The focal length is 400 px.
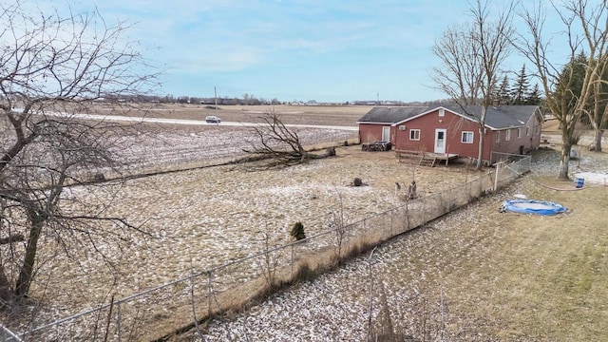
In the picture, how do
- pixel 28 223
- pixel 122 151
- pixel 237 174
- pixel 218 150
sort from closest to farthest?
pixel 28 223
pixel 122 151
pixel 237 174
pixel 218 150

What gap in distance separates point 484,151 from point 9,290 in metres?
28.3

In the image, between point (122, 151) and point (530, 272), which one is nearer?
point (122, 151)

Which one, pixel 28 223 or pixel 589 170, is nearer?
pixel 28 223

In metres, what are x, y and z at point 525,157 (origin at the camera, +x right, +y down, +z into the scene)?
(14.23, -0.88, 25.95)

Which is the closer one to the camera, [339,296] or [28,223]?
[28,223]

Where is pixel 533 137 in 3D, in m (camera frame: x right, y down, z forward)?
(20.99, -3.09, 37.00)

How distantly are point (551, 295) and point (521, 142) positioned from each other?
90.8 ft

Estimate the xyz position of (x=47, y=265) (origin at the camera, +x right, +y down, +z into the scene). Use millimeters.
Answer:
(-6651, 2447, 10469)

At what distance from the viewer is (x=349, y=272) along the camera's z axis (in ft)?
36.1

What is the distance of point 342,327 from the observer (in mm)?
8266

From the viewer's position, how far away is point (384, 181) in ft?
73.4

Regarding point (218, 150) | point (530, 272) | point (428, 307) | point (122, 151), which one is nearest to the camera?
point (122, 151)

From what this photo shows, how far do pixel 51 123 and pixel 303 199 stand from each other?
1337 centimetres

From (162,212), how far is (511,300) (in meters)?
12.3

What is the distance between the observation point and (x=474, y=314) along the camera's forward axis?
28.8ft

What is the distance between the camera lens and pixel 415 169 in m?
27.0

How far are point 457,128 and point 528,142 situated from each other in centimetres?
1038

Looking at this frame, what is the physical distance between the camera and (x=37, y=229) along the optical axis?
5543 millimetres

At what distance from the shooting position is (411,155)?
30.0 meters

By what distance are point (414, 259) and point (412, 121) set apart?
860 inches

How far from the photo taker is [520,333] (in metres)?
8.05

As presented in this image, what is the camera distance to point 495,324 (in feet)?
27.6
